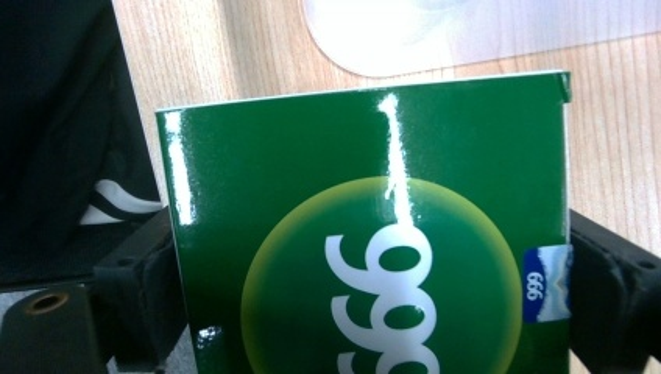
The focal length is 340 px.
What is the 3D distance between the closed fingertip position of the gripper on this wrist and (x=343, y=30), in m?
0.075

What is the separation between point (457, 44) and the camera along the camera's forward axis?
0.140 m

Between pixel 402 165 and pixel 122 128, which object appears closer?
pixel 402 165

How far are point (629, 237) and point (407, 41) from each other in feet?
0.442

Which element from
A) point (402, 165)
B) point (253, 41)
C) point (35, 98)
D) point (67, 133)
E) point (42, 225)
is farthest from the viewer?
point (42, 225)

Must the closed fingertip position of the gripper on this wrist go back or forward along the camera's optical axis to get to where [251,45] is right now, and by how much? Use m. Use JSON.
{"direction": "forward", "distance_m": 0.024}

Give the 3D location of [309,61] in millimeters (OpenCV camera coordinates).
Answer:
(-8, -51, 139)

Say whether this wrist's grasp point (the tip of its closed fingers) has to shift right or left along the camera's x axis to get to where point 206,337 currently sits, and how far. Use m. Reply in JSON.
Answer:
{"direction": "left", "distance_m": 0.033}

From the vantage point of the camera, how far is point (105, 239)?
0.272 m

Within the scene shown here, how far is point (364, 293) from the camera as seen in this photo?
65mm

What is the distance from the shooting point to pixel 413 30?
0.139 m

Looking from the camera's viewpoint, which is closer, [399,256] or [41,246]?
[399,256]

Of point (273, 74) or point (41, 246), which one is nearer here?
point (273, 74)

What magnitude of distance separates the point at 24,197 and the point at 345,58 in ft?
0.730

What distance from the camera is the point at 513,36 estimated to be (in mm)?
140

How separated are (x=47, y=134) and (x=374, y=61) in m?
0.188

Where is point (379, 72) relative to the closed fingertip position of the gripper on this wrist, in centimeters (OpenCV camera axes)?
(1.2, -5.4, 2.9)

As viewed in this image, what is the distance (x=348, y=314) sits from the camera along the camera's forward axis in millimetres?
66

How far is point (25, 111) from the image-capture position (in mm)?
170

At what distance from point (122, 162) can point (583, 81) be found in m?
0.275

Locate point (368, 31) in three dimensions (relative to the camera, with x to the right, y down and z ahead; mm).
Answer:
(16, -63, 138)

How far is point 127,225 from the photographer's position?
10.65 inches

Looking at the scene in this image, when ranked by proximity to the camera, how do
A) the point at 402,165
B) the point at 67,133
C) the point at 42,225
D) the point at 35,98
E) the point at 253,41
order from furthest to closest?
1. the point at 42,225
2. the point at 67,133
3. the point at 35,98
4. the point at 253,41
5. the point at 402,165

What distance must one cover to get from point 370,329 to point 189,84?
4.69 inches

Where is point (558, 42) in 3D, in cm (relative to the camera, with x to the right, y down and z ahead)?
(9.6, -6.1, 14.2)

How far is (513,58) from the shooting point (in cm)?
14.2

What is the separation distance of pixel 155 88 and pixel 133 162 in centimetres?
12.5
